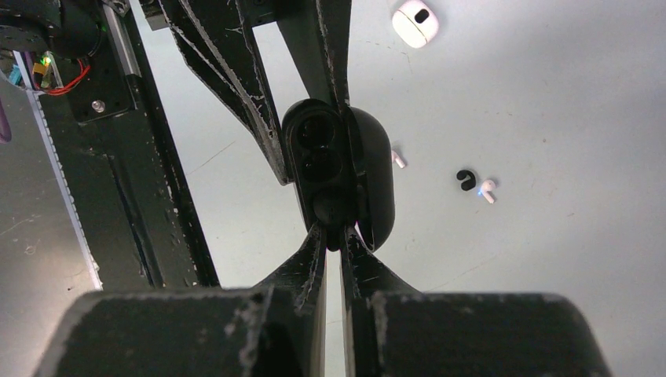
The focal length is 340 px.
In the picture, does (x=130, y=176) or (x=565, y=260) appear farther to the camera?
(x=565, y=260)

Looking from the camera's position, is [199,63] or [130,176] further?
[130,176]

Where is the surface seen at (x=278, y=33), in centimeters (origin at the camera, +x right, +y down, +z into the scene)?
(-7.0, -19.2, 41.3)

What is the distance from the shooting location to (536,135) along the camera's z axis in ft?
1.421

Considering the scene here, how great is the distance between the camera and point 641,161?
440mm

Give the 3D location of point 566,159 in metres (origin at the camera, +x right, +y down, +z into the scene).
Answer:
(0.301, -0.040, 0.437)

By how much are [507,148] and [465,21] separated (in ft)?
0.552

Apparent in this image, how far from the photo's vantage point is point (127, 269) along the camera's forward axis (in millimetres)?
422

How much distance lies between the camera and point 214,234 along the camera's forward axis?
0.429m

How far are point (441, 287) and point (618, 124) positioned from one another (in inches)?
12.33

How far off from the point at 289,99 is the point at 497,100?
264mm

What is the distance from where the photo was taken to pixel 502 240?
441 millimetres

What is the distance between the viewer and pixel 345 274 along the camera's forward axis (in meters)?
0.088

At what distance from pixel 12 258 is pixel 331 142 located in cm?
50.5

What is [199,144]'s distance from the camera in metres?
0.421

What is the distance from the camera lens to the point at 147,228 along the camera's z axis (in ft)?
1.383

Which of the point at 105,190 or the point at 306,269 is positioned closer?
the point at 306,269
